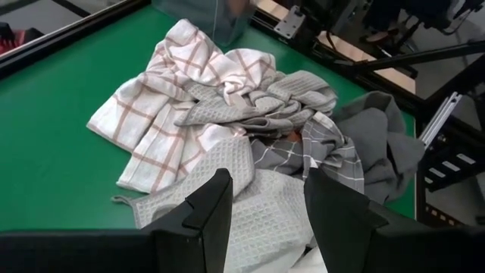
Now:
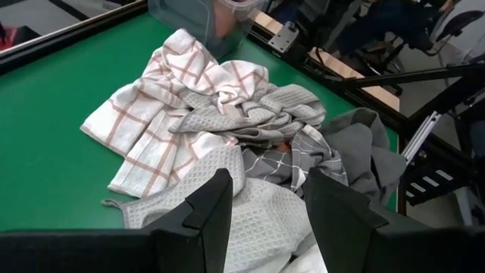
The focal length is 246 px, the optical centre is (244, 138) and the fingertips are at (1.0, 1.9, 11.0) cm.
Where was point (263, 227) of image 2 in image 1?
[274, 220]
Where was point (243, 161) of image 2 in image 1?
[252, 152]
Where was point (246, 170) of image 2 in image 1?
[255, 161]
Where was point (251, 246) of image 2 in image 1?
[263, 240]
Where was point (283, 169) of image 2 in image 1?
[294, 159]
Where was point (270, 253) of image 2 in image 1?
[283, 246]
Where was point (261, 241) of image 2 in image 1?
[273, 234]
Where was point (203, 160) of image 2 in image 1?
[210, 153]
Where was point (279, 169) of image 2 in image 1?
[290, 159]
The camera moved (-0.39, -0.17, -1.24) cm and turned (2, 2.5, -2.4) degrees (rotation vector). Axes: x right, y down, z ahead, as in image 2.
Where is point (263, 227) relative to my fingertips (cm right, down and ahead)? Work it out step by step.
In image 1: (274, 220)
Lens distortion: small
Without the rotation = (274, 220) rotated by (-2, -2.5, 2.4) degrees = (260, 230)
Disparity in x = 260 - 263 = -3 px, too small to triangulate
Depth: about 28.5 cm
Right of the camera = (x - centre x) * depth / focal length = (263 - 244) * 28.5 / 246 = 2.2 cm
Down from the camera = (y - centre y) * depth / focal length = (227 - 138) * 28.5 / 246 = 10.3 cm
From the fingertips = (right, down, depth) - fingertips = (2.2, 10.3, 28.5) - (1.0, 1.9, 11.0) = (1.2, 8.4, 17.5) cm
If I closed now, would that point be between the fingertips? no
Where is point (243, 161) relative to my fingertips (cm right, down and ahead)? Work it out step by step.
In image 1: (252, 152)
Lens distortion: small
Without the rotation = (252, 152) rotated by (-2, -2.5, 2.4) degrees = (240, 161)
Disparity in x = 240 - 243 = -3 px, too small to triangulate
Depth: about 36.4 cm
Right of the camera = (x - centre x) * depth / focal length = (243 - 244) * 36.4 / 246 = -0.1 cm
Down from the camera = (y - centre y) * depth / focal length = (161 - 138) * 36.4 / 246 = 3.4 cm
From the fingertips = (right, down, depth) - fingertips = (-0.1, 3.4, 36.4) - (1.0, 1.9, 11.0) = (-1.1, 1.5, 25.4) cm
If I closed now, would that point be between the fingertips? no
